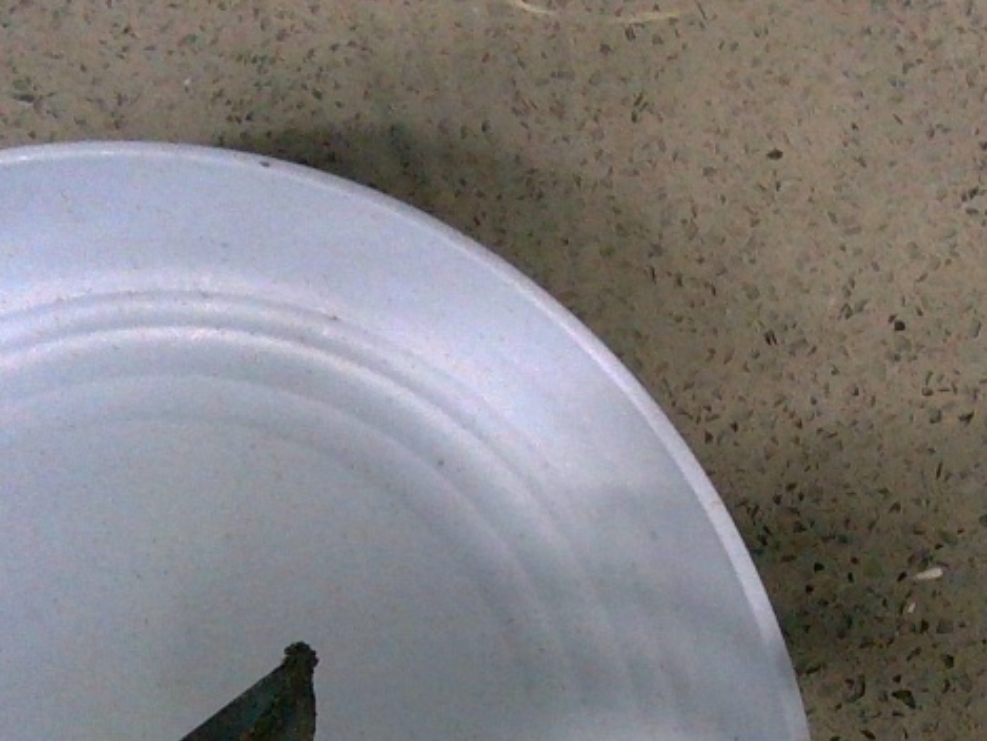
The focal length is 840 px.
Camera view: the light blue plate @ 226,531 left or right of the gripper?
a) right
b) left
b
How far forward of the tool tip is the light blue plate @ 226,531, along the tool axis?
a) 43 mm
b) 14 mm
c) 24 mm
a
